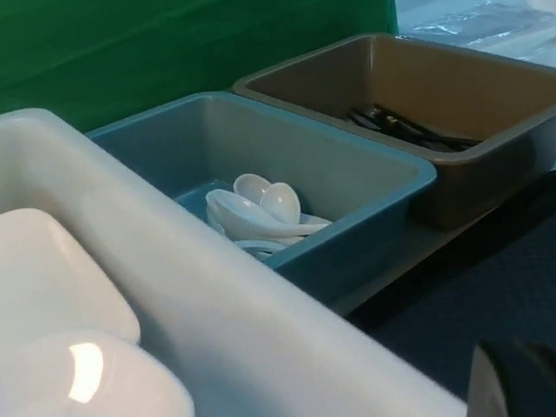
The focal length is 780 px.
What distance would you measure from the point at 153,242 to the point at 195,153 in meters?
0.319

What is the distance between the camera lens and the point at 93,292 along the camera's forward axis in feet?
1.704

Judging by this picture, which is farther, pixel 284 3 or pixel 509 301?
pixel 284 3

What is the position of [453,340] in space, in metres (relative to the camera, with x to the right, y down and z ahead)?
(0.123, 0.093, 0.557)

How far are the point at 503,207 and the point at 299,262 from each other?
0.893 feet

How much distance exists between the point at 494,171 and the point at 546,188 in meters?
0.096

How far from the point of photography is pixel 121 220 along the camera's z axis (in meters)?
0.509

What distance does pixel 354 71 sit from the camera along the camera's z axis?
0.906 metres

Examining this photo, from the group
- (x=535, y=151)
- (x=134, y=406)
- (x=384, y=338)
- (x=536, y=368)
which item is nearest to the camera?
(x=536, y=368)

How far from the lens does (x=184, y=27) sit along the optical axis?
2.507ft

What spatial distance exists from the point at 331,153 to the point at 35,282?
28.0cm

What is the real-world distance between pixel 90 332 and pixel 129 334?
0.089 meters

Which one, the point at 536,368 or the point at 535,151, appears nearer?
the point at 536,368

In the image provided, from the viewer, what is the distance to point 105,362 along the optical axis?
37.3 centimetres

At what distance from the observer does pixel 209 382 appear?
46.2cm

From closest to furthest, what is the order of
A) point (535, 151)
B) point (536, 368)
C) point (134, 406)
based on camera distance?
point (536, 368), point (134, 406), point (535, 151)

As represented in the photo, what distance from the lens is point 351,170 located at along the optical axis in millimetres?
674

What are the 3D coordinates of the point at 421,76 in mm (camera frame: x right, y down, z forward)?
(159, -147, 871)

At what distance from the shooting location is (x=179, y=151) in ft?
2.543

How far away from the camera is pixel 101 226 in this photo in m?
0.540

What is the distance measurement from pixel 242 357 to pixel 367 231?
180 millimetres

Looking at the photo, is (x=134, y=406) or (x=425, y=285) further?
(x=425, y=285)

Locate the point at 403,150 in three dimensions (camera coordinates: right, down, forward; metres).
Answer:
(0.103, -0.048, 0.644)
